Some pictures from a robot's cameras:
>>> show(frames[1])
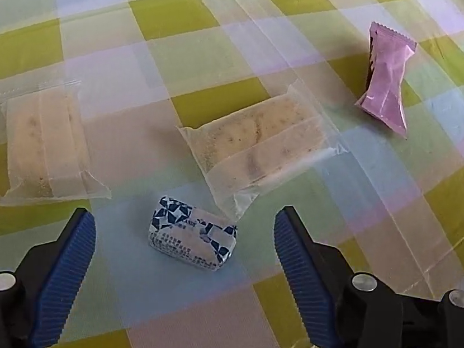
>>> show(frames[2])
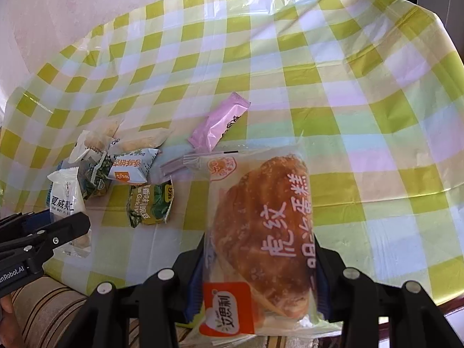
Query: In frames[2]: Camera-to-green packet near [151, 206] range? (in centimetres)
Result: 18.6 cm
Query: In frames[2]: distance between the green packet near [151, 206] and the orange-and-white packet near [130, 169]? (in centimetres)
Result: 5.7 cm
